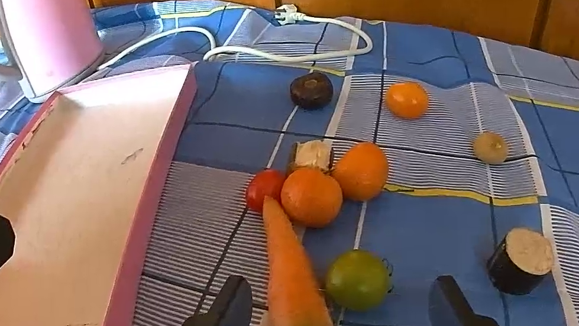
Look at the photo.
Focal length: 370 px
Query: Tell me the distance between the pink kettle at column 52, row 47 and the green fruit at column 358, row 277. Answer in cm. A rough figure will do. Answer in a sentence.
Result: The estimated distance from the green fruit at column 358, row 277 to the pink kettle at column 52, row 47 is 47 centimetres.
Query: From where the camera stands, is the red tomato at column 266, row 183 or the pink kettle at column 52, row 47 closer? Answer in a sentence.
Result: Weighing the red tomato at column 266, row 183 against the pink kettle at column 52, row 47 for camera distance, the nearer is the red tomato.
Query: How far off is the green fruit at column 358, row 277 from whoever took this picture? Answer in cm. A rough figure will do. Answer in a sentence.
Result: From the viewpoint of this photo, the green fruit at column 358, row 277 is 18 centimetres away.
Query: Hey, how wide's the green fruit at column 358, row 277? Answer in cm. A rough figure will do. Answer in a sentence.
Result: In reality, the green fruit at column 358, row 277 is 3 centimetres wide.
